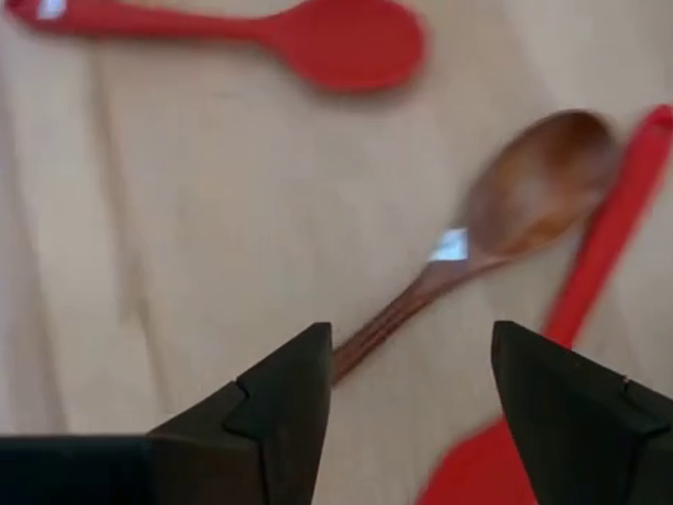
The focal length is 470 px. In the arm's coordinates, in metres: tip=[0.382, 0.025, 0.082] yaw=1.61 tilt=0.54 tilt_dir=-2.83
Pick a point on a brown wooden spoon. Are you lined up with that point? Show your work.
Brown wooden spoon: at (515, 207)
Where the gripper would land: (424, 340)
Error right in the picture ~ 0.036 m
Error up in the picture ~ 0.050 m
Picture right, in the arm's axes = (cos(yaw), sin(yaw)) = (cos(1.61), sin(1.61)) = (-0.039, 0.999)
Picture up, in the arm's axes = (-sin(yaw), cos(yaw)) = (-0.999, -0.039)
Move = error right * picture right + error up * picture up = 0.036 * (-0.039, 0.999) + 0.050 * (-0.999, -0.039) = (-0.051, 0.034) m
Goal = tip + move = (0.382, 0.025) + (-0.051, 0.034) = (0.331, 0.059) m
Length of the move = sqrt((-0.051)**2 + 0.034**2) = 0.061 m
Lined up (within 0.02 m)? 0.061 >= 0.02, so no
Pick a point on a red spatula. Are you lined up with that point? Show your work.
Red spatula: at (601, 258)
Where the gripper would land: (424, 340)
Error right in the picture ~ 0.068 m
Error up in the picture ~ 0.030 m
Picture right, in the arm's axes = (cos(yaw), sin(yaw)) = (cos(1.61), sin(1.61)) = (-0.039, 0.999)
Picture up, in the arm's axes = (-sin(yaw), cos(yaw)) = (-0.999, -0.039)
Move = error right * picture right + error up * picture up = 0.068 * (-0.039, 0.999) + 0.030 * (-0.999, -0.039) = (-0.033, 0.067) m
Goal = tip + move = (0.382, 0.025) + (-0.033, 0.067) = (0.349, 0.092) m
Length of the move = sqrt((-0.033)**2 + 0.067**2) = 0.075 m
Lined up (within 0.02 m)? 0.075 >= 0.02, so no
